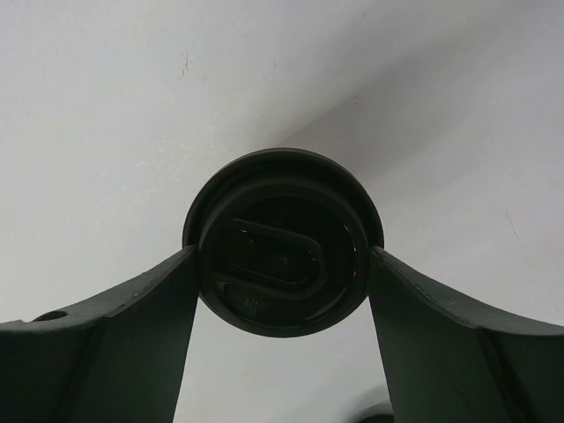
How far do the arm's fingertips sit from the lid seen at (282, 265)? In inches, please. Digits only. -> 0.2
